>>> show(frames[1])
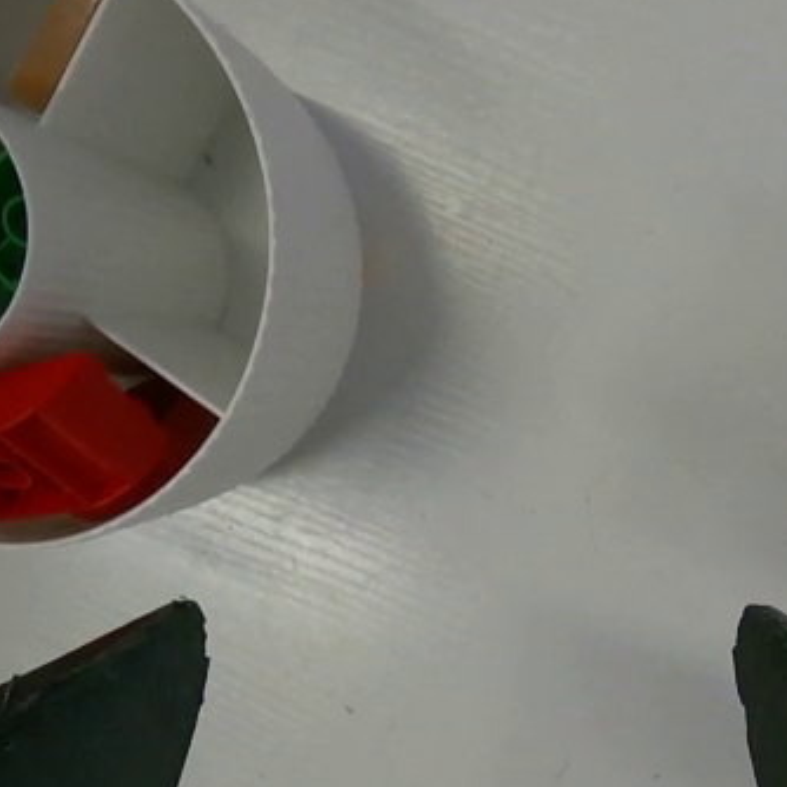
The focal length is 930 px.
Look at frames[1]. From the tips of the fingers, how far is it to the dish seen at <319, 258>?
0.123 m.

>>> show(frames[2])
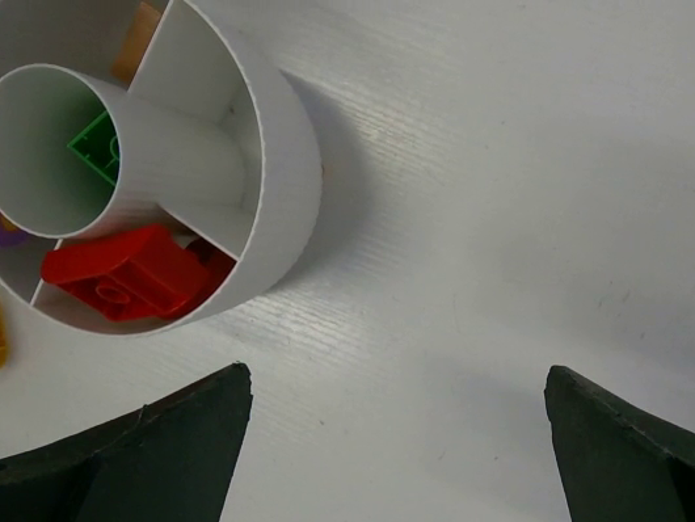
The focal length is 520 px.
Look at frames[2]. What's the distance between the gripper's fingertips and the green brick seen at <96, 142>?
0.173 m.

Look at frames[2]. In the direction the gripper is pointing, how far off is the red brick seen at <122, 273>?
0.053 m.

